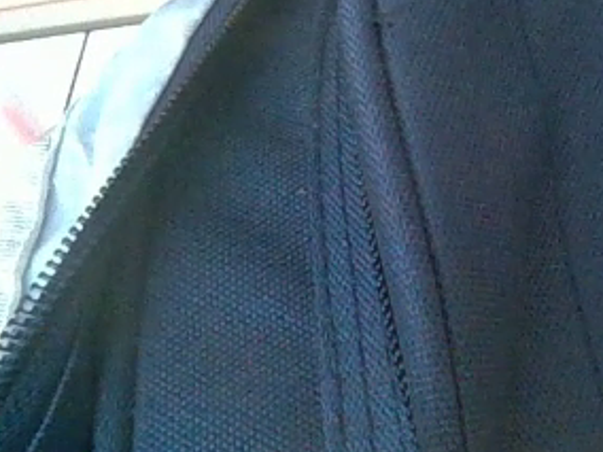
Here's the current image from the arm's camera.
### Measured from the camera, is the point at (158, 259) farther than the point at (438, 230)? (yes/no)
Yes

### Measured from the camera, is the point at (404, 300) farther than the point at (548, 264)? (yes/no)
No

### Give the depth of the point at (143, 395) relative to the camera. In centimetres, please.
13.6 centimeters

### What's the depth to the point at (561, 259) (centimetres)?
12.9 centimeters

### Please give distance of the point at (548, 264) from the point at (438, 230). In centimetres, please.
3.0 centimeters

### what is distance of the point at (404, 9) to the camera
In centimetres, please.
12.5 centimeters

